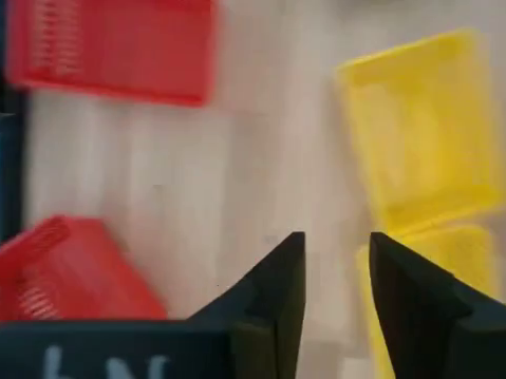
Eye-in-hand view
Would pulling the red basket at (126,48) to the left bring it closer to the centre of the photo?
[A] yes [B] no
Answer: B
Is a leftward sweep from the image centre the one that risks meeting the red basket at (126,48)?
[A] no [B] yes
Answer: B
